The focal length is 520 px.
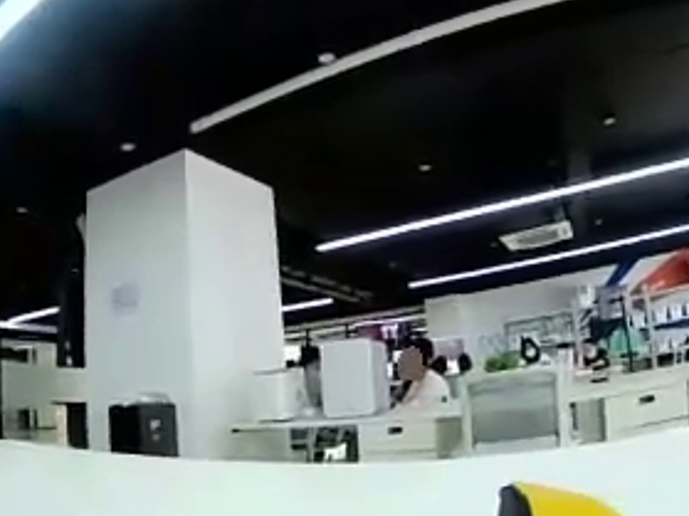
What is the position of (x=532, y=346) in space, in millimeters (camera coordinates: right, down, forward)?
(2164, 975, 5599)

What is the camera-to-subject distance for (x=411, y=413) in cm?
232.9

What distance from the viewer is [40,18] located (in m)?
2.135

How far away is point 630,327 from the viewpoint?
5.017 meters

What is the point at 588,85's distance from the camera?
329.8cm

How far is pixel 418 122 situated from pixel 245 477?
3.143 metres

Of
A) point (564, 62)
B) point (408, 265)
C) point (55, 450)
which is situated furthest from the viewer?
point (408, 265)

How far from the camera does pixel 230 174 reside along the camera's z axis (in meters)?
3.665

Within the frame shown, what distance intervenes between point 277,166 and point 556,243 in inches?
141.45

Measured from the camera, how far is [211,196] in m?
3.399

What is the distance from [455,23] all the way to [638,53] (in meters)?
1.482

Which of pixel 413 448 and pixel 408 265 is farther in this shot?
pixel 408 265

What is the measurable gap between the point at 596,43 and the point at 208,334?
3106 millimetres

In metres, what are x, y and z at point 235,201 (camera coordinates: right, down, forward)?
(-0.771, -0.410, 3.661)

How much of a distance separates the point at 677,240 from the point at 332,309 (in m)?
4.643

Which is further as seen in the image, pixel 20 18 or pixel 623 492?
pixel 20 18

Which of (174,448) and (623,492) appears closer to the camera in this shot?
(623,492)

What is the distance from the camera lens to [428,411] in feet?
7.482

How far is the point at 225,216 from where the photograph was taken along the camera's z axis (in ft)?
11.490

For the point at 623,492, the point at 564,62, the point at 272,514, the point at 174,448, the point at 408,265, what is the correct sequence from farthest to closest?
1. the point at 408,265
2. the point at 564,62
3. the point at 174,448
4. the point at 272,514
5. the point at 623,492

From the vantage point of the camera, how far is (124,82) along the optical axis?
2767mm

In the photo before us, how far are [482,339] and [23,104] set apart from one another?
209.91 inches

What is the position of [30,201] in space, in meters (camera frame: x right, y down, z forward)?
(-2.548, -0.489, 3.697)
